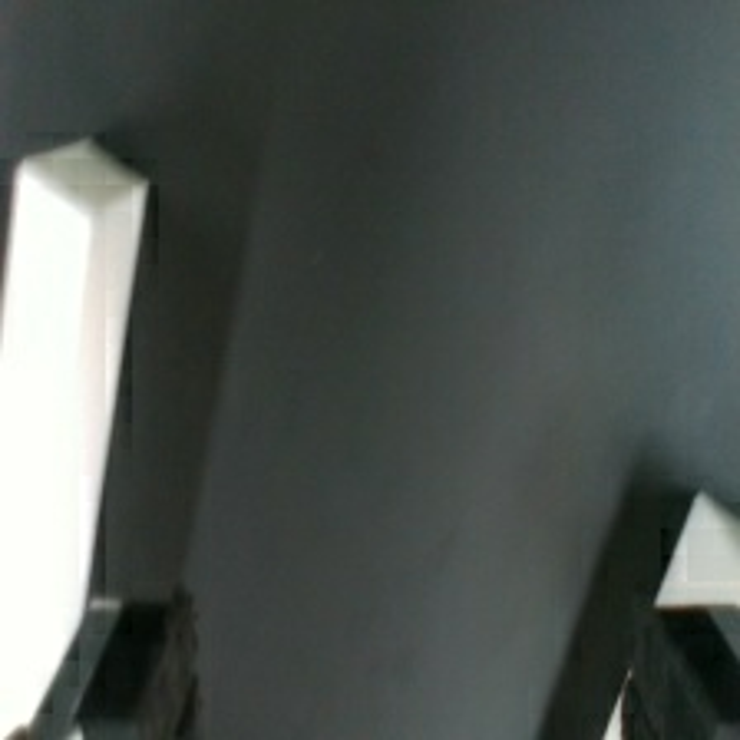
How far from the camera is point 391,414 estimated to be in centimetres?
17.6

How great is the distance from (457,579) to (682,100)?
0.363 feet

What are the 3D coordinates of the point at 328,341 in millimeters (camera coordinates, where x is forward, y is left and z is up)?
(173, 15, 4)

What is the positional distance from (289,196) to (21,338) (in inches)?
3.07

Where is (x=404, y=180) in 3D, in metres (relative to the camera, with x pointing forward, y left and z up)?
(0.162, -0.009, 0.032)

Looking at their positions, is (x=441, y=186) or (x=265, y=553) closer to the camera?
(x=441, y=186)

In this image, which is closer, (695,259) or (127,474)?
(695,259)

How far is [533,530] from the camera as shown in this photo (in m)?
0.181

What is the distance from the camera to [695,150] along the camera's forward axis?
156mm

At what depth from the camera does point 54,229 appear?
13.9 cm

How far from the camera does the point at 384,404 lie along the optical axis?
0.576ft

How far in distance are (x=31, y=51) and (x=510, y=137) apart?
0.148 metres

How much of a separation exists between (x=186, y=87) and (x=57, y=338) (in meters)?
0.055

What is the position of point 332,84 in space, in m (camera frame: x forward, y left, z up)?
(0.158, 0.013, 0.048)

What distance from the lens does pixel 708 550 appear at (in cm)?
16.8

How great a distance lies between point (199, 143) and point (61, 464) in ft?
0.222

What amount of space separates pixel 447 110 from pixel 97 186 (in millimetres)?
103

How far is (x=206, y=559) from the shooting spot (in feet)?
0.620

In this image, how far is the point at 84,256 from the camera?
14.1 centimetres

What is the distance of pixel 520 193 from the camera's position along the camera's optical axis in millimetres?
161

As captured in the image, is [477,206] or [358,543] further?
[358,543]
